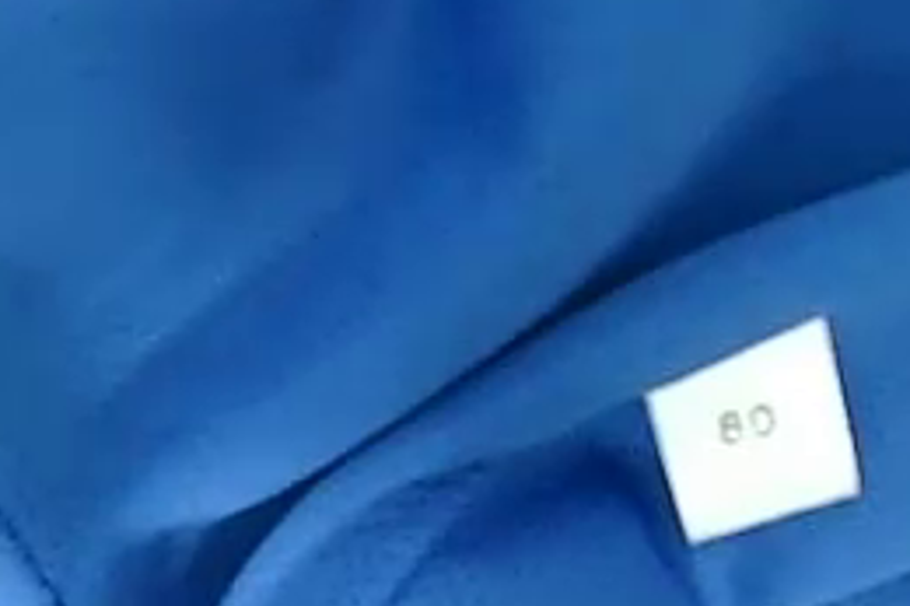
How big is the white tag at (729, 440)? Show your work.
True size ≈ 1.5 cm
Edge pixels: (663, 461), (843, 405)
Size in the image = √((843 − 663)² + (461 − 405)²) = 189 px
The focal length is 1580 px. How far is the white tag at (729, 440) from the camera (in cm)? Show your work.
Distance from the camera = focal length × true size / size in the image = 1580 × 1.5 / 189 = 12.5 cm
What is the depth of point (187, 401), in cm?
12.4
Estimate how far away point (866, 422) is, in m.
0.13
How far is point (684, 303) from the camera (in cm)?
12.2
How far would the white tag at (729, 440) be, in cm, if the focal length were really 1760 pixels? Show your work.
Distance from the camera = focal length × true size / size in the image = 1760 × 1.5 / 189 = 14.0 cm
